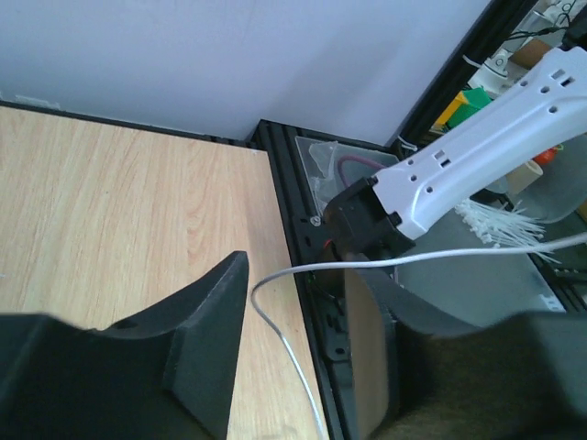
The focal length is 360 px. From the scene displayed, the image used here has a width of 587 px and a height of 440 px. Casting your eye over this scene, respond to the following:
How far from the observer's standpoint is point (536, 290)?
0.63 m

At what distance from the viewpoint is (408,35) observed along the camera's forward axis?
1.822 ft

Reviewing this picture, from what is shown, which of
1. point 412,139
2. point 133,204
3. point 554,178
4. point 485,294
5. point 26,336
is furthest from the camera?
point 554,178

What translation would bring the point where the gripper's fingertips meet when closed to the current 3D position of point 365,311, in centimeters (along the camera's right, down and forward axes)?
(2.6, 0.7, -5.0)

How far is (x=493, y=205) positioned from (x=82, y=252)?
0.75 m

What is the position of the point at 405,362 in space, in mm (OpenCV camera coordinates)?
(20, 25, 63)

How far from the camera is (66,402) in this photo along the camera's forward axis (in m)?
0.04

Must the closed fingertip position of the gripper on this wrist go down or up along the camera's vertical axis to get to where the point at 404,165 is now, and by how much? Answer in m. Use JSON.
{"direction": "up", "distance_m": 0.069}

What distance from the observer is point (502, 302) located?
0.57 metres

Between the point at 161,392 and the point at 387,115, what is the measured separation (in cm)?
68.9

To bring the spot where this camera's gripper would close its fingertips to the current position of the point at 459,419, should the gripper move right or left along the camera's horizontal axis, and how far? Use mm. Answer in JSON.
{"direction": "right", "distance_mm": 30}

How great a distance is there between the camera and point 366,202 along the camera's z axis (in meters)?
0.35

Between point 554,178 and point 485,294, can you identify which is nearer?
point 485,294

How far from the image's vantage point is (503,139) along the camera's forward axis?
291mm

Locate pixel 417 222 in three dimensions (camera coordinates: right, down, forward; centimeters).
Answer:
(11.3, 0.1, 32.7)

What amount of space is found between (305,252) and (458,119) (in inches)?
27.37

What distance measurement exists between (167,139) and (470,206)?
0.56m

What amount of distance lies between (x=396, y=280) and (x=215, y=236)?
0.26 meters

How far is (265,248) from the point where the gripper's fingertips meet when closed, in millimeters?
309

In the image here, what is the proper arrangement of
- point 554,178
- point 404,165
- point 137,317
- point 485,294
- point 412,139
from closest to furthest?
point 137,317 < point 404,165 < point 485,294 < point 412,139 < point 554,178

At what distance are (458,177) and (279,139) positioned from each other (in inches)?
14.14

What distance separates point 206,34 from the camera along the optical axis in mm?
490

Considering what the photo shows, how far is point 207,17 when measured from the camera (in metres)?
0.47

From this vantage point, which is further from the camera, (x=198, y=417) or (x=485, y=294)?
(x=485, y=294)

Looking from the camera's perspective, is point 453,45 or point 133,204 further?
point 453,45

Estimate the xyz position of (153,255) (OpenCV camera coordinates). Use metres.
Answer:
(-0.153, 0.038, 0.391)

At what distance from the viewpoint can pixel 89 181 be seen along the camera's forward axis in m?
0.42
